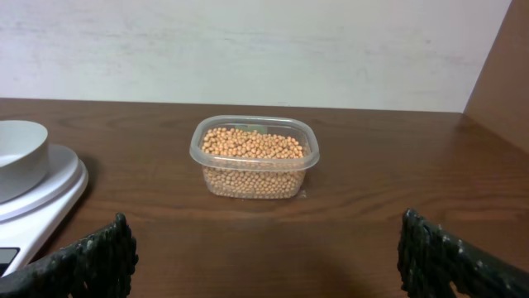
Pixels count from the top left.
[request] Does a forward translation of 8cm leave the gripper's fingertips short of the point level with the scale at pixel <34, 212>? (Y/N)
[reply] Y
[request] Is the gripper positioned left of the bowl at pixel <25, 161>? (Y/N)
[reply] N
[request] is the claw on the right of the scale at pixel <34, 212>? (Y/N)
[reply] Y
[request] If the gripper moves 34cm forward, will its fingertips overshoot the bowl at pixel <25, 161>? (Y/N)
[reply] Y
[request] For reaching the scale at pixel <34, 212>, does the bowl at pixel <25, 161> go up or down in the picture?
[reply] down
